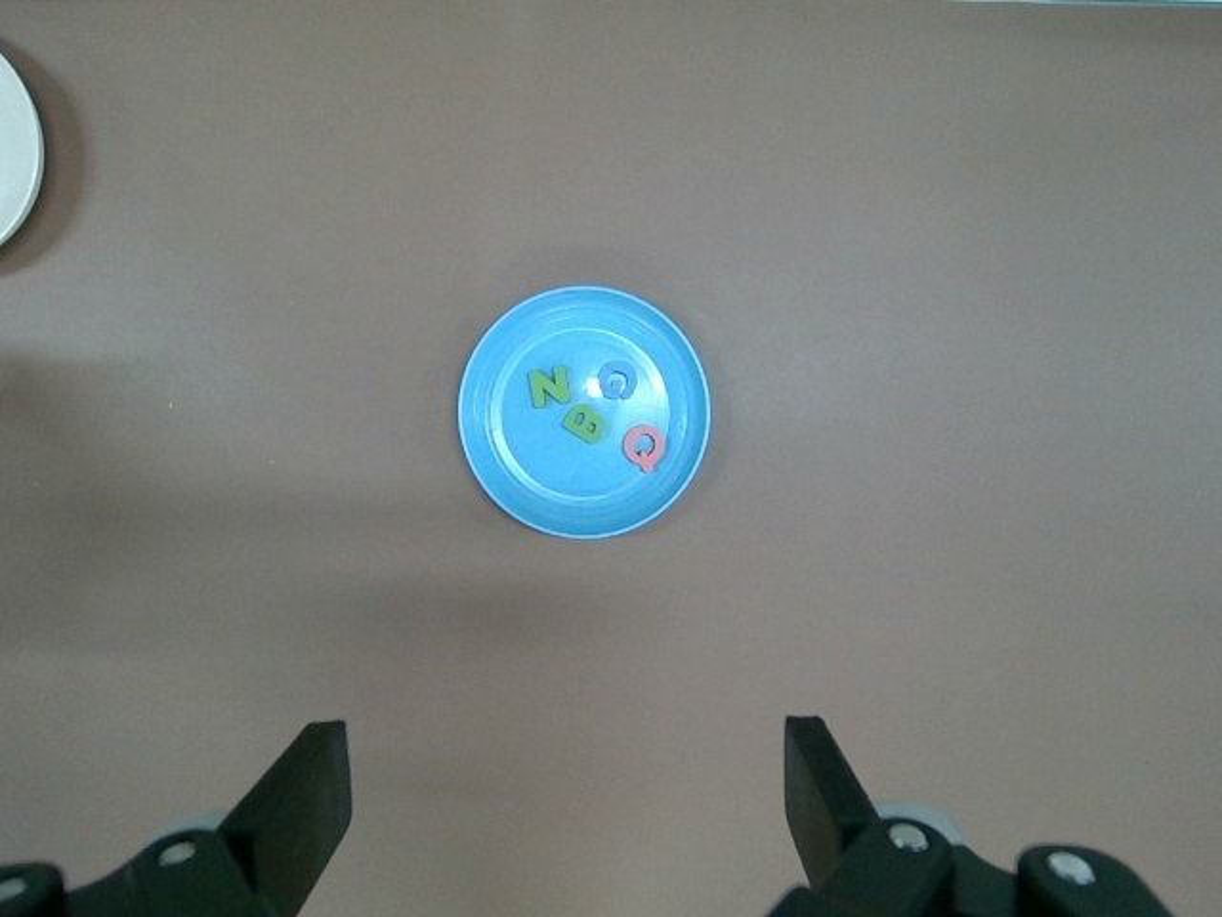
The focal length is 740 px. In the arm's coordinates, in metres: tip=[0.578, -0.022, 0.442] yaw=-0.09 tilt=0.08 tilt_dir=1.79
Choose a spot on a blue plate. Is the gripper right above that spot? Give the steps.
Blue plate: pixel (518, 478)
Spot straight below the gripper: (609, 512)
Gap right in the picture ≈ -0.074 m
Gap up in the picture ≈ 0.027 m
Picture right, in the arm's axes = (cos(yaw), sin(yaw)) = (cos(-0.09), sin(-0.09)) = (0.996, -0.090)
Picture up, in the arm's axes = (-sin(yaw), cos(yaw)) = (0.090, 0.996)
Move = gap right × picture right + gap up × picture up = -0.074 × (0.996, -0.090) + 0.027 × (0.090, 0.996) = (-0.071, 0.034) m
Goal = tip + move = (0.578, -0.022) + (-0.071, 0.034) = (0.507, 0.012) m
Length of the move = √((-0.071)² + 0.034²) = 0.079 m
Lined up (within 0.02 m)? 0.079 ≥ 0.02, so no
